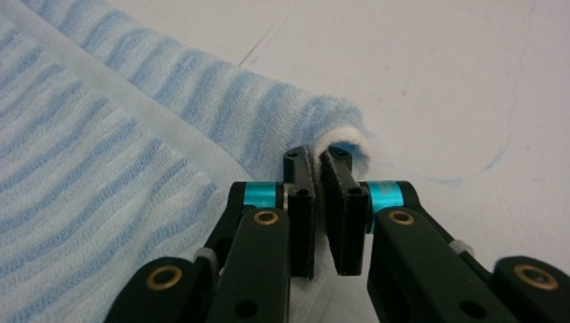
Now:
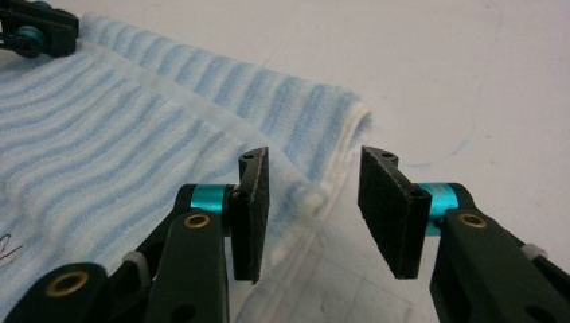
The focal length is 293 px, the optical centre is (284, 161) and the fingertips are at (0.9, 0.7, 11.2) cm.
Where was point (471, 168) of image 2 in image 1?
[508, 186]
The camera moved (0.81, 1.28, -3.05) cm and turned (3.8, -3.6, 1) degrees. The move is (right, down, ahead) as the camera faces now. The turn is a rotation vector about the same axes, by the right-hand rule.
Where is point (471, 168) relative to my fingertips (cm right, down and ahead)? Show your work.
Same point in image 1: (508, 186)
Lens distortion: small
Without the rotation = (508, 186) rotated by (-3.8, 3.6, -1) degrees = (541, 203)
Parallax in x = 541 - 471 = 70 px
Pixels from centre = 541 - 284 = 257 px
Depth = (focal length * move right - pixels from centre * move ahead) / parallax = (293 * 0.81 - 257 * (-3.05)) / 70 = (237.33 - (-783.85)) / 70 = 1021.18 / 70 = 14.6 cm
Right of the camera = (x - centre x) * depth / focal length = (471 - 284) * 14.6 / 293 = 9.3 cm
Down from the camera = (y - centre y) * depth / focal length = (168 - 161) * 14.6 / 293 = 0.3 cm
Offset = (right, down, depth) - fingertips = (9.3, 0.3, 14.6) - (0.9, 0.7, 11.2) = (8.4, -0.4, 3.4) cm
If I closed now, would that point be between the fingertips? no
